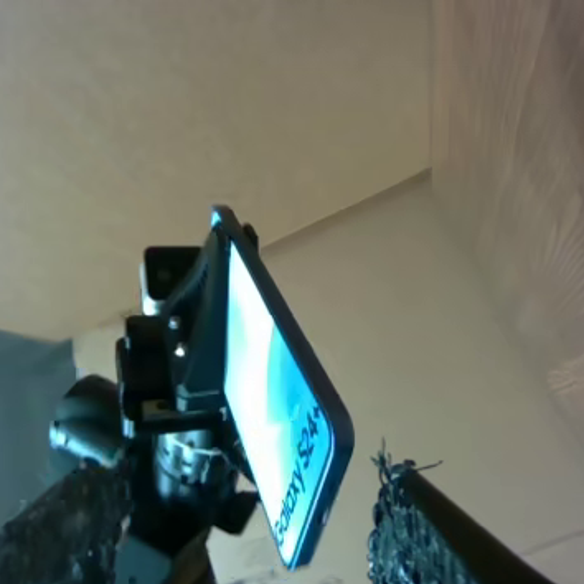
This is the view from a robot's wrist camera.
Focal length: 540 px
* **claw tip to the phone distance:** 10 centimetres
